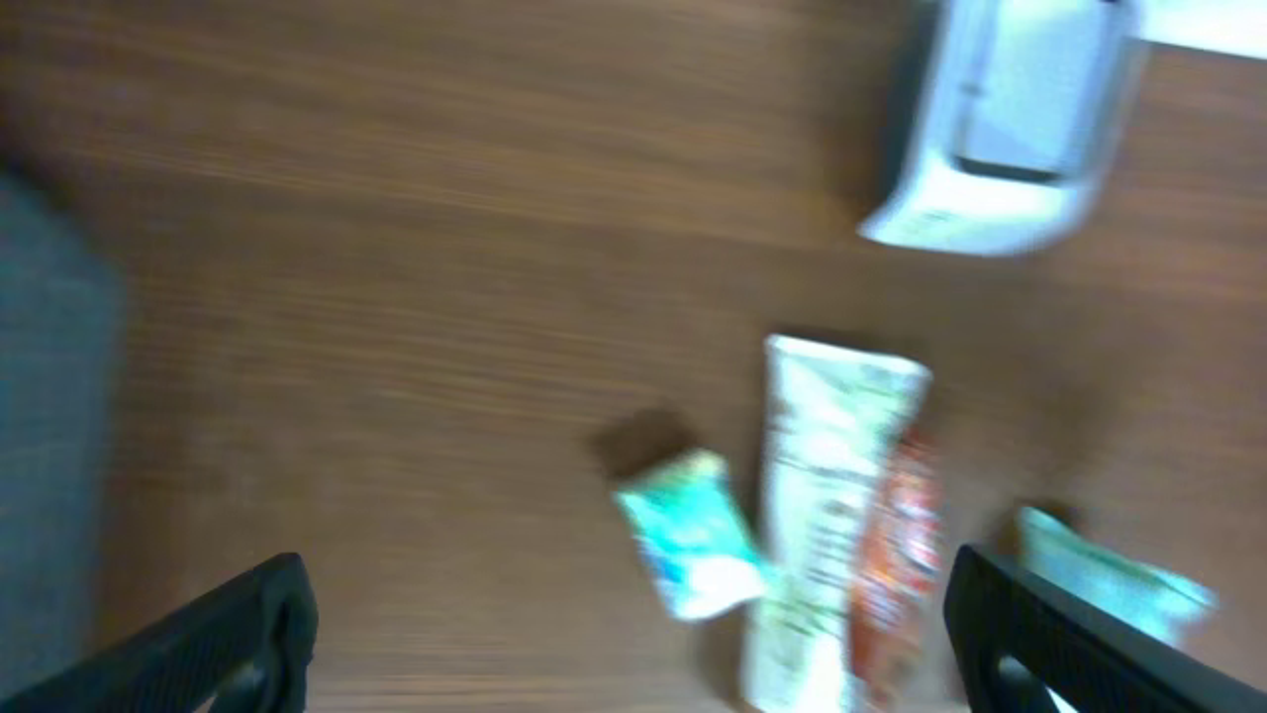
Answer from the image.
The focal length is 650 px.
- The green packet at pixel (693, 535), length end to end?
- 7.6cm, roughly.
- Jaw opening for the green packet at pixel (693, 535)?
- About 5.3cm.
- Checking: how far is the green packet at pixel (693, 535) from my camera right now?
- Maybe 31.3cm.
